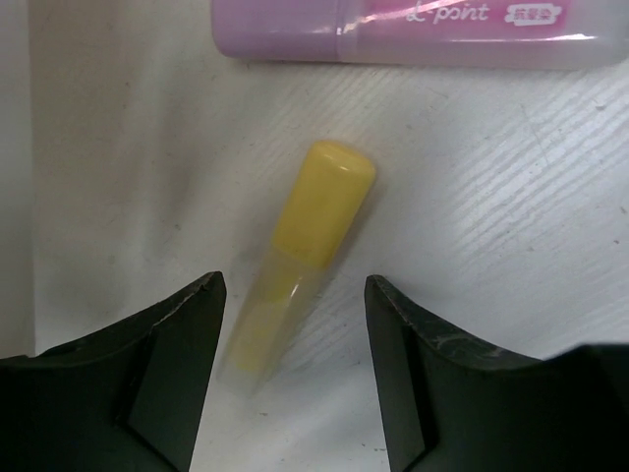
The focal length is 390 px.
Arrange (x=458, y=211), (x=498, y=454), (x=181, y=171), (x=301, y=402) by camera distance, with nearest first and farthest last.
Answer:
(x=498, y=454) → (x=458, y=211) → (x=181, y=171) → (x=301, y=402)

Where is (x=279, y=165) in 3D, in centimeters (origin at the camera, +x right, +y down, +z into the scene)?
(-1.0, -2.8, 14.4)

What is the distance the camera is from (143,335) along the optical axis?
0.085m

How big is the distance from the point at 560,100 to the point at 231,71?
10.8cm

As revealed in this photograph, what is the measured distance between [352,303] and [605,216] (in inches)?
3.58

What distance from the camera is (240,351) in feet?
0.556

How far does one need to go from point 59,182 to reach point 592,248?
21.2cm

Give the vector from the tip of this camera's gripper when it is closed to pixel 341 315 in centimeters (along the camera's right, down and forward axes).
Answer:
(1.9, 1.4, 0.9)

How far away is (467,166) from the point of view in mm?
129

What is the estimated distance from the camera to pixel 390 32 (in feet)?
0.358

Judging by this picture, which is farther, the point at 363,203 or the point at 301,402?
the point at 301,402

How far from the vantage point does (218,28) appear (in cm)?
11.8

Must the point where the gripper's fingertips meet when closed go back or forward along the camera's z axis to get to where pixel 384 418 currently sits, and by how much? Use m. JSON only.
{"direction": "back", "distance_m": 0.039}

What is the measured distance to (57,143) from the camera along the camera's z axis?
6.47 inches

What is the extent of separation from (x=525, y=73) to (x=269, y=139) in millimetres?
85

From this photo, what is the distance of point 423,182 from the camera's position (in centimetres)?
13.4

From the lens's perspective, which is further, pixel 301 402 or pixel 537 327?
pixel 301 402

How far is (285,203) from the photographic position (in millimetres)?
148

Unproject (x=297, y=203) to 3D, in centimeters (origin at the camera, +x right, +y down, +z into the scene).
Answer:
(-0.3, -1.3, 13.4)

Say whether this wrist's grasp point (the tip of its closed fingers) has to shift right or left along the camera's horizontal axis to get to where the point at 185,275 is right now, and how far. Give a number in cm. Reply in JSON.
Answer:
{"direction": "left", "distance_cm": 4.9}

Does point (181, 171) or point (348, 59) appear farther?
point (181, 171)

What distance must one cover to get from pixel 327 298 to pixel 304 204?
0.045 meters

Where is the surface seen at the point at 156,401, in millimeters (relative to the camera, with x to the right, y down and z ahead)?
(-33, 36, 85)

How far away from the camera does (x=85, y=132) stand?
159 mm

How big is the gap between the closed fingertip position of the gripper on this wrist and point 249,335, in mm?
34

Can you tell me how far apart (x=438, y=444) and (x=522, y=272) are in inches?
3.49

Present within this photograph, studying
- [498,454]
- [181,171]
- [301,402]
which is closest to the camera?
[498,454]
